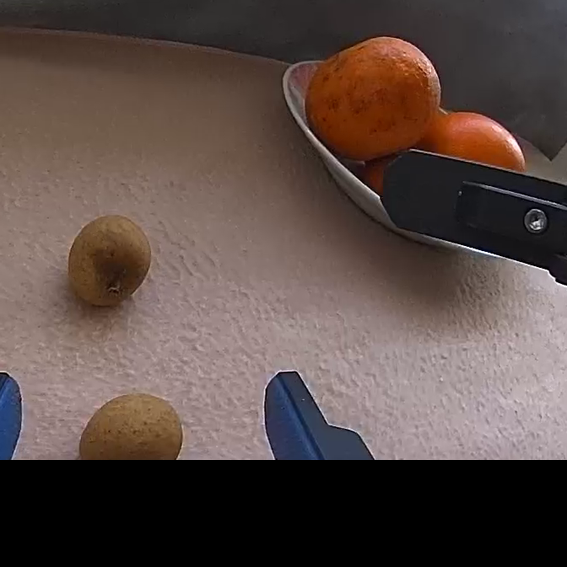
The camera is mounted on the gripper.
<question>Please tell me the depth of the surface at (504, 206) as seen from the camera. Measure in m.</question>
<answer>0.106 m</answer>
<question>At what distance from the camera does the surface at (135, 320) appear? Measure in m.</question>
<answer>0.166 m</answer>
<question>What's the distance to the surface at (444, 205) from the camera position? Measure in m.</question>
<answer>0.117 m</answer>
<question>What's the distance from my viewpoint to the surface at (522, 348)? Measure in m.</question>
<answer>0.256 m</answer>
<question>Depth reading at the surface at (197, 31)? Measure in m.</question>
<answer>0.297 m</answer>
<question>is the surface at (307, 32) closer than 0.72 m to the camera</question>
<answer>yes</answer>
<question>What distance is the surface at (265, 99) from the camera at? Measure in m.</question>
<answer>0.320 m</answer>
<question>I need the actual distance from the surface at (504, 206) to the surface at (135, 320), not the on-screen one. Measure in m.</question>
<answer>0.120 m</answer>
